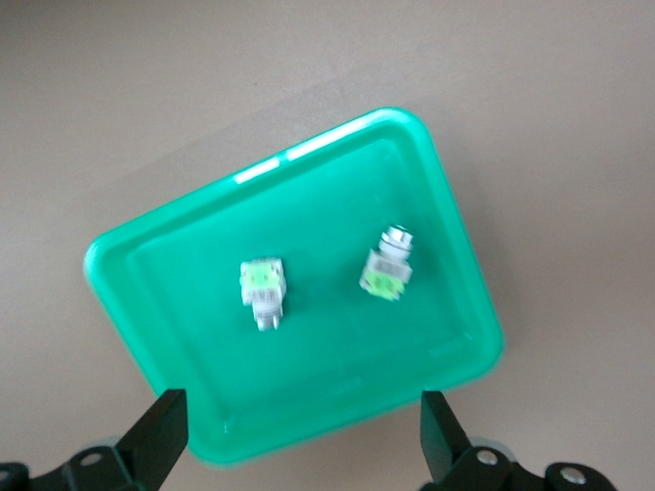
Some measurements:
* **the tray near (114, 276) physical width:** 331 mm
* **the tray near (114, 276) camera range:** 366 mm
